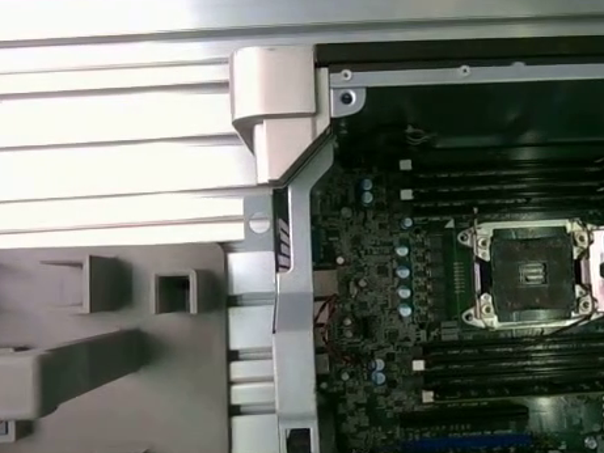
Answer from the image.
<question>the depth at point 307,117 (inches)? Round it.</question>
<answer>It's about 9 inches away.</answer>
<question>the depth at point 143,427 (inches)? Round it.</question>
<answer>It's about 15 inches away.</answer>
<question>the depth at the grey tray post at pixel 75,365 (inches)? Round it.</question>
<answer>It's about 11 inches away.</answer>
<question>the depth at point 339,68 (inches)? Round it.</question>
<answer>It's about 9 inches away.</answer>
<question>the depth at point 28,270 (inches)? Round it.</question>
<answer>It's about 15 inches away.</answer>
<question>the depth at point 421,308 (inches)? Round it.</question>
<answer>It's about 14 inches away.</answer>
